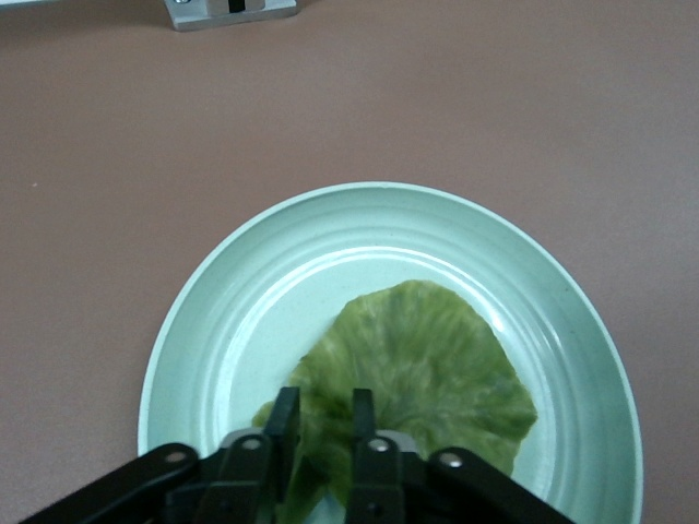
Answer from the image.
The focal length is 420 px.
When the lettuce at x=421, y=372 and the spot at pixel x=149, y=158 are compared by camera distance, the farther is the spot at pixel x=149, y=158.
The spot at pixel x=625, y=27 lies at roughly 336mm from the camera.
The 3D distance between the green plate at x=218, y=295 and the lettuce at x=421, y=372 comes to 95mm.
For the spot at pixel x=11, y=202 versus the spot at pixel x=505, y=69, the deeper object is the spot at pixel x=505, y=69.
A string stretched from the spot at pixel x=287, y=453 to the spot at pixel x=11, y=202 would measure 180mm.
